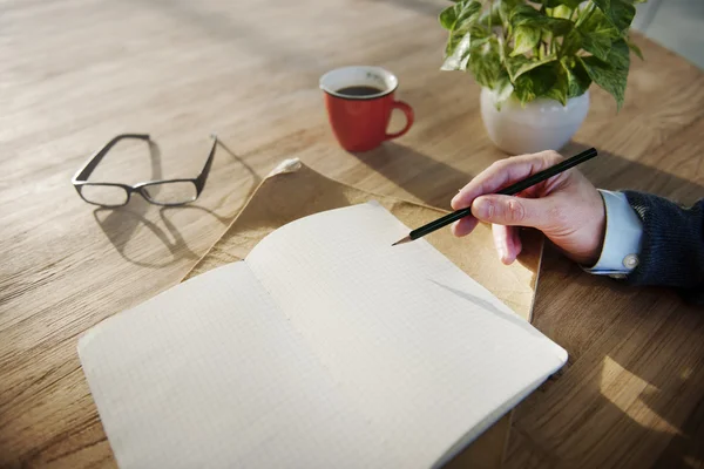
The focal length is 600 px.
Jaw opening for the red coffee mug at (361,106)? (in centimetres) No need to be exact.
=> 8 centimetres
